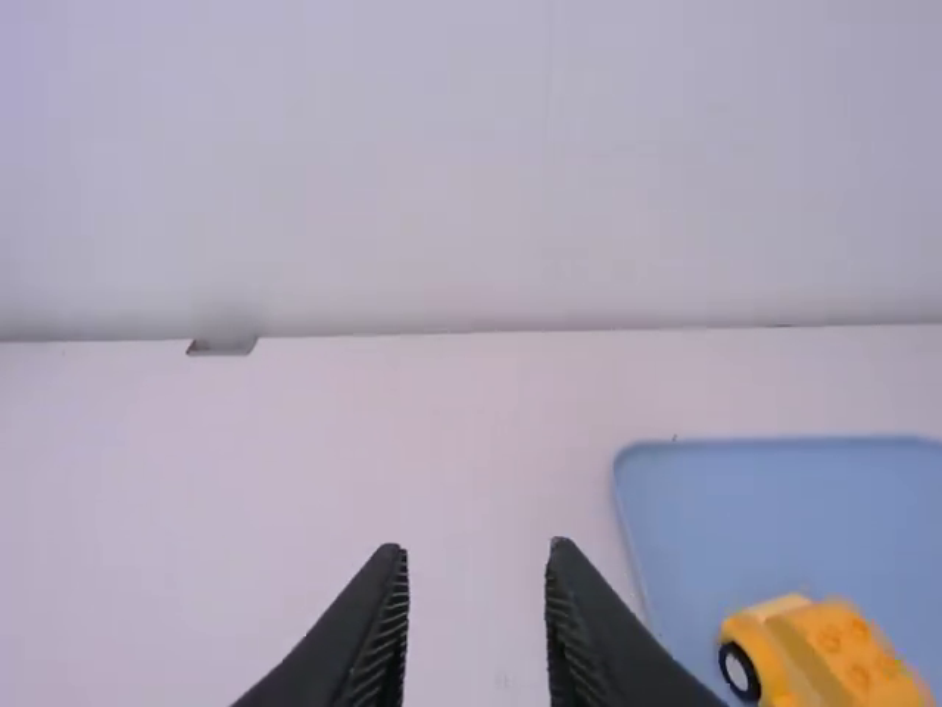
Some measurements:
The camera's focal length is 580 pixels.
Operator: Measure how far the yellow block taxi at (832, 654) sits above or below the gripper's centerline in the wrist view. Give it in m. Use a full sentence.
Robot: Viewed through the wrist-mounted camera, the yellow block taxi at (832, 654) is displaced vertically from the gripper's boresight by 0.155 m down.
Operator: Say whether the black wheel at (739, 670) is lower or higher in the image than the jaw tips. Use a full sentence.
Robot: The black wheel at (739, 670) is lower in the image.
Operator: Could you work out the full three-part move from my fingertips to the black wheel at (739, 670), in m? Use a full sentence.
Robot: Expressed in the hand's own frame, the displacement to the black wheel at (739, 670) is 0.134 m to the right, 0.196 m down and 0.123 m forward.
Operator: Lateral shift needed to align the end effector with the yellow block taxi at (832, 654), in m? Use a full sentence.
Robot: To line the gripper up with the yellow block taxi at (832, 654), it needs to move 0.158 m to the right.
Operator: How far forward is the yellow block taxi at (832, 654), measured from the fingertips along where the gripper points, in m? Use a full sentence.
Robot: Looking down the gripper's axis, the fingertips are behind the yellow block taxi at (832, 654) by 0.101 m.
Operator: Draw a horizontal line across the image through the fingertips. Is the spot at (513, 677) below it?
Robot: Yes.
